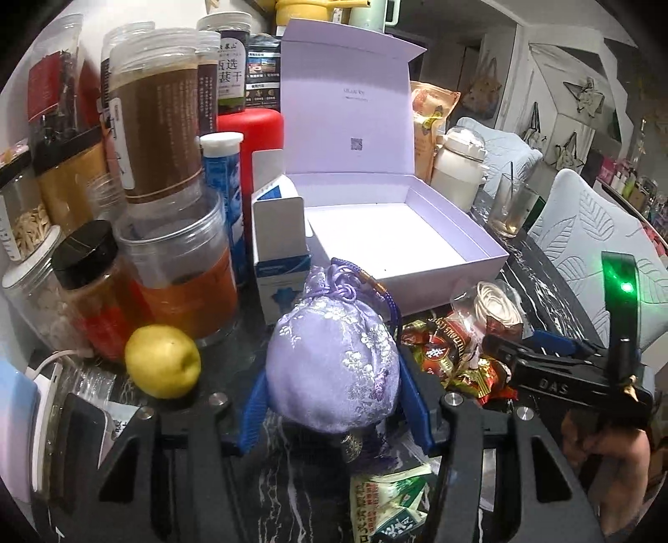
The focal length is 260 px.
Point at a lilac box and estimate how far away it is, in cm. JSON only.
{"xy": [346, 110], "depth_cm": 31.6}
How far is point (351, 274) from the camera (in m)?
0.13
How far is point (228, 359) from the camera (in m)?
0.19
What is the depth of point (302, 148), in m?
0.32
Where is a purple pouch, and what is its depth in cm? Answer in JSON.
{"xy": [332, 357], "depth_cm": 9.1}
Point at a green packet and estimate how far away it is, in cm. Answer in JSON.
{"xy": [400, 498], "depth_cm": 11.9}
